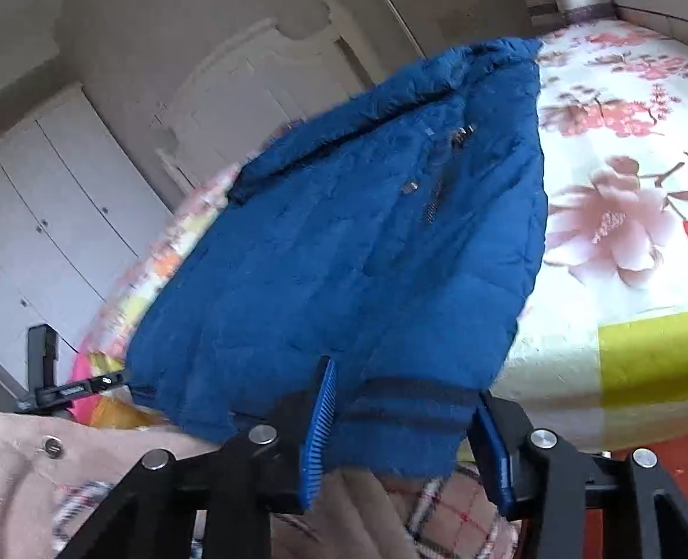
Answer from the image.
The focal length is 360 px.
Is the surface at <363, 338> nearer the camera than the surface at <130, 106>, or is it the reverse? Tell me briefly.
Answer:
The surface at <363, 338>, it seems.
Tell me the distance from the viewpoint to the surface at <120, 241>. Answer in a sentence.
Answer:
That's 2.18 m.
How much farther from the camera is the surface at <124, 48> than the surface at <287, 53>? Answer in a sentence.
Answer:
I'd say 0.26 m.
